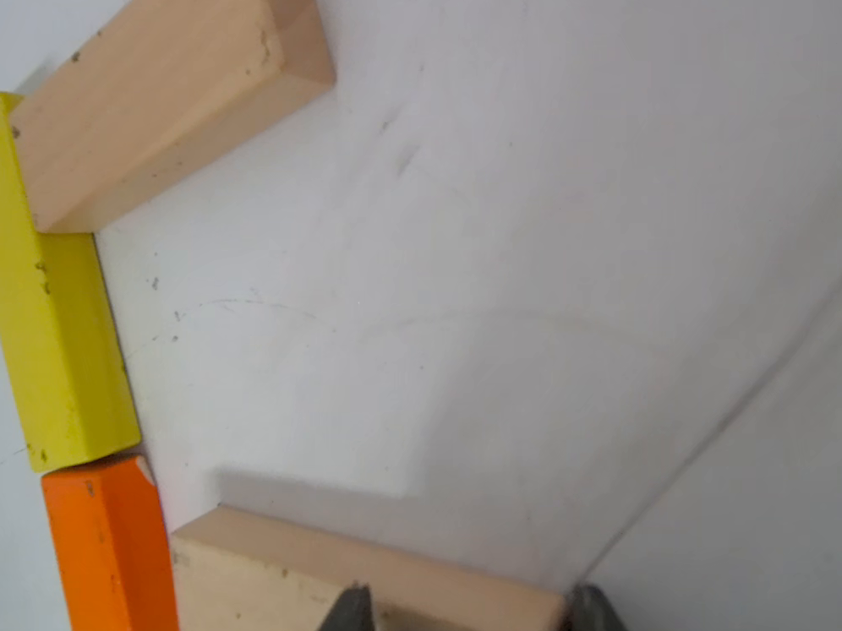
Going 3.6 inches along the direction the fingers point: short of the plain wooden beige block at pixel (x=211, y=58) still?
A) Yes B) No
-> B)
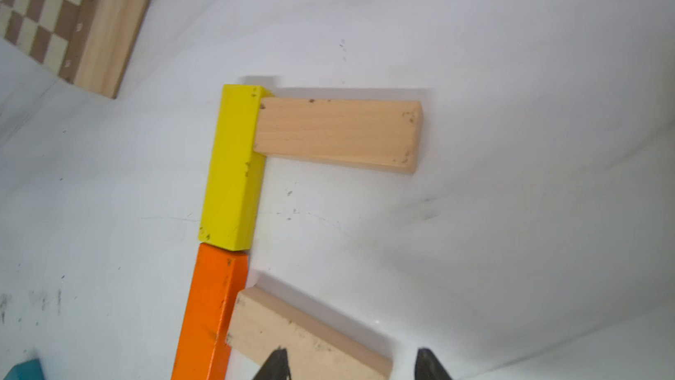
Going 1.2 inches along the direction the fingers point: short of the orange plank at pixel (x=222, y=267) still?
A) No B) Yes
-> B)
